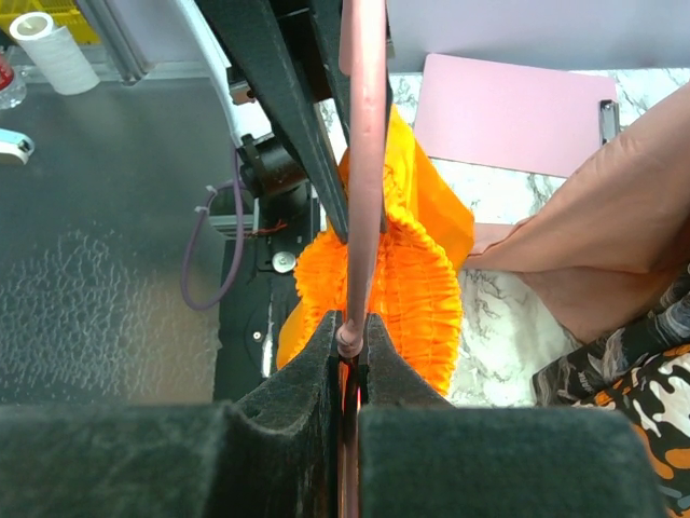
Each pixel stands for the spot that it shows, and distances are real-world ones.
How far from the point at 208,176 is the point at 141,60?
0.836ft

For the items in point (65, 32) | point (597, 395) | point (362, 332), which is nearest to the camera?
point (362, 332)

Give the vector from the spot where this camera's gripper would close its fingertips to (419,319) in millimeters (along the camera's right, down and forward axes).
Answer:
(28, 7, 52)

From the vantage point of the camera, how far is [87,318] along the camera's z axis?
58.4cm

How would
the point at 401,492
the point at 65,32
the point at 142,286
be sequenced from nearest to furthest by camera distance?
the point at 401,492
the point at 142,286
the point at 65,32

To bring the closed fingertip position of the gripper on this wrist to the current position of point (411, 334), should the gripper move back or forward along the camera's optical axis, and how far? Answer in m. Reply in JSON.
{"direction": "forward", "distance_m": 0.052}

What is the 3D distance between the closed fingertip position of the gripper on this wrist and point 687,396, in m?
0.302

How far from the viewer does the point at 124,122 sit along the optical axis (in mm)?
727

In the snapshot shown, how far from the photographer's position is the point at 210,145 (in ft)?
2.297

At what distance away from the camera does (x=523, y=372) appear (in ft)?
1.747

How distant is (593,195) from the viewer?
0.389m

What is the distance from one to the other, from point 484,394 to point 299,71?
1.484 feet

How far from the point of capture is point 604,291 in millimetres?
531

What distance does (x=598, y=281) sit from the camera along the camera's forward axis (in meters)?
0.535

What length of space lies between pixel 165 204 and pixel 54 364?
0.237 m

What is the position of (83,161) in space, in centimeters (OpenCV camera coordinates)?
(-37.7, -14.1, 69.6)

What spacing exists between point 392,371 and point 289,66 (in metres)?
0.118

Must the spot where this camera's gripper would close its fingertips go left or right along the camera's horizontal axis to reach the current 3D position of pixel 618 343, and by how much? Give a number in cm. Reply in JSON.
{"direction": "right", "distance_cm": 21.9}

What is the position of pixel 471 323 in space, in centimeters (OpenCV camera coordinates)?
(15.5, 7.9, 56.2)

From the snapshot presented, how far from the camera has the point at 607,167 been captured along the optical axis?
0.367 meters

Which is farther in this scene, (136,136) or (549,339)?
(136,136)

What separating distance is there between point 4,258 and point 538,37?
0.846 meters

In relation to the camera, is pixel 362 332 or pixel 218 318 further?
pixel 218 318

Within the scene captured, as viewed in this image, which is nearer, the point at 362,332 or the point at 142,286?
the point at 362,332

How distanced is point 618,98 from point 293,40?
2.372 feet

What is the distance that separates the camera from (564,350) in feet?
1.777

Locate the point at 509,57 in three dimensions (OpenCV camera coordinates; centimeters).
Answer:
(28.0, -34.2, 77.7)
